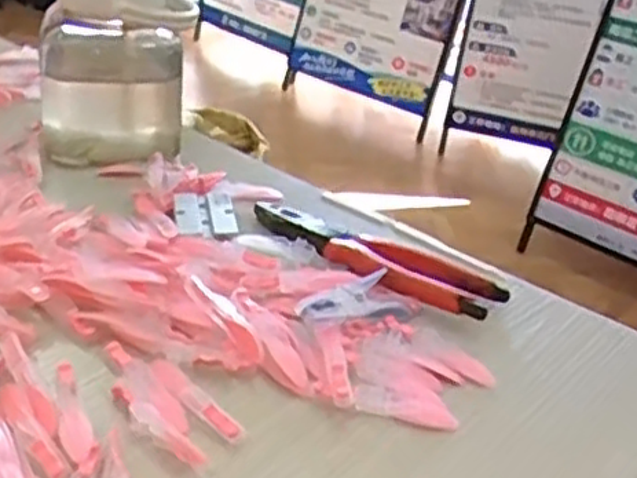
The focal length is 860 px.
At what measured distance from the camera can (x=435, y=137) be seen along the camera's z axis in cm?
267.4

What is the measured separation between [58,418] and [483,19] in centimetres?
231.2

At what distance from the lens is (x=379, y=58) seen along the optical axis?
2.78 m

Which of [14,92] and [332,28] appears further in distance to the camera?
[332,28]

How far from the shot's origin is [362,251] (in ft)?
1.86

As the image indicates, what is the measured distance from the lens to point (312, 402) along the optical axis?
454 mm

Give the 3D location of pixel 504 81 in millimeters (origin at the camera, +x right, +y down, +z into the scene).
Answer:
(550, -464, 2530)

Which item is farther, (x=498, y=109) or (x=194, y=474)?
(x=498, y=109)

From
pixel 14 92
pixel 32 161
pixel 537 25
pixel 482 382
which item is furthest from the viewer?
pixel 537 25

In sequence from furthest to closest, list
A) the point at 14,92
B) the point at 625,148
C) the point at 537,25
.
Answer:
the point at 537,25
the point at 625,148
the point at 14,92

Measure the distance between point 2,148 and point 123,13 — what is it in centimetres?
15.3

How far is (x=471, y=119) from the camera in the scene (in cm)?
259.6

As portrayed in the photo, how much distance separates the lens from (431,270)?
1.826 ft

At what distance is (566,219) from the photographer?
2.00m

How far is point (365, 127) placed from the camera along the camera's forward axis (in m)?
2.93

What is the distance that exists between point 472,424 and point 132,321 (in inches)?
7.73

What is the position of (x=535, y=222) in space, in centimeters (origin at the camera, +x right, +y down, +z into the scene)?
(52.1, -4.0, 205.7)

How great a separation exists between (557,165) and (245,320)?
5.421 feet

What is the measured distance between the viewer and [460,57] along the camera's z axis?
2.57 meters

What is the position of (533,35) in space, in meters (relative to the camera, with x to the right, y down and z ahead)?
(0.632, -0.600, 2.517)

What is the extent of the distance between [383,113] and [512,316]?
7.722 ft

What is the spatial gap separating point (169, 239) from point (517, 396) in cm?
23.9

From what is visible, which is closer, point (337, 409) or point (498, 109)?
point (337, 409)
